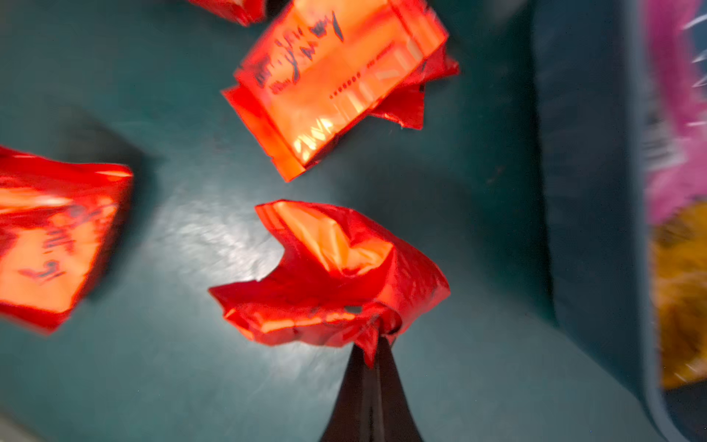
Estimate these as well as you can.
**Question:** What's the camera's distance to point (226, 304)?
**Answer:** About 3.4 inches

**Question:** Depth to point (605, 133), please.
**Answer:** About 4.1 inches

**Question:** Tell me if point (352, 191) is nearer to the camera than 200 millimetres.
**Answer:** Yep

